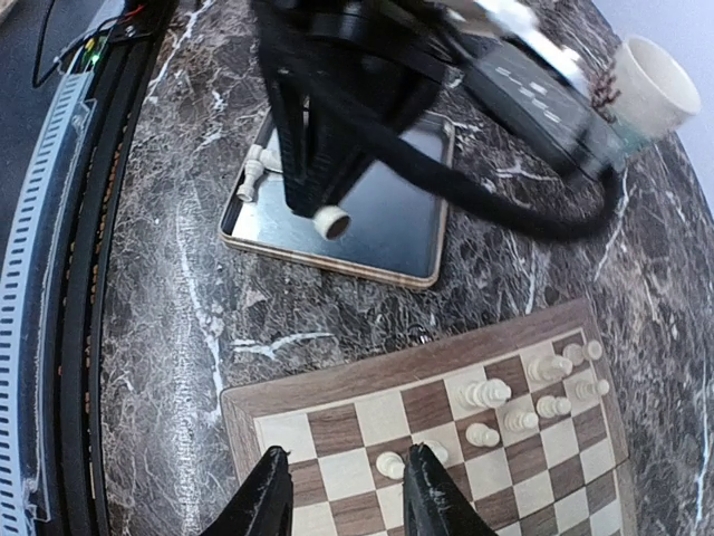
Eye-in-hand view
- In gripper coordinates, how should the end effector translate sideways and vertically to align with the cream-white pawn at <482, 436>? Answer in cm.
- Right: 8.3 cm, then down: 9.8 cm.
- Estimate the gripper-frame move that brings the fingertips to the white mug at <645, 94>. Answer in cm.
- Right: 24.3 cm, then up: 11.9 cm, then forward: 20.3 cm.
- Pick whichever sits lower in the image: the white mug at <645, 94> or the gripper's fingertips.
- The gripper's fingertips.
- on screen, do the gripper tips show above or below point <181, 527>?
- Above.
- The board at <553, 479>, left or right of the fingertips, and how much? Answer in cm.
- Right: 14.9 cm.
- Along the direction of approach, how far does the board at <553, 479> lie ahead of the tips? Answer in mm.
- ~72 mm.
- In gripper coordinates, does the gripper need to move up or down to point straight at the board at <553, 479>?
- Down.
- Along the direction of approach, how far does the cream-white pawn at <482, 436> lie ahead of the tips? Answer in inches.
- ~3.4 in.
